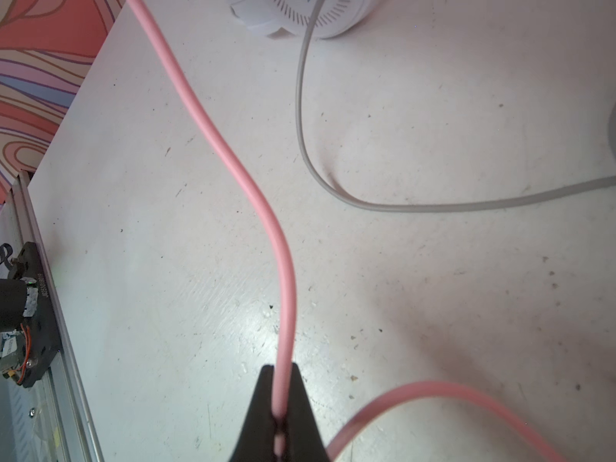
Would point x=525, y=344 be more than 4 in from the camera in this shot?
yes
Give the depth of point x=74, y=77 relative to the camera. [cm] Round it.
45 cm
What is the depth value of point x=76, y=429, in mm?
238 mm
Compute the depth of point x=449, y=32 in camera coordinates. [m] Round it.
0.18 m
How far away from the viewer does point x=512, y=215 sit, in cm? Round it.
14 cm
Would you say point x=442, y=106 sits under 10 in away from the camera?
yes
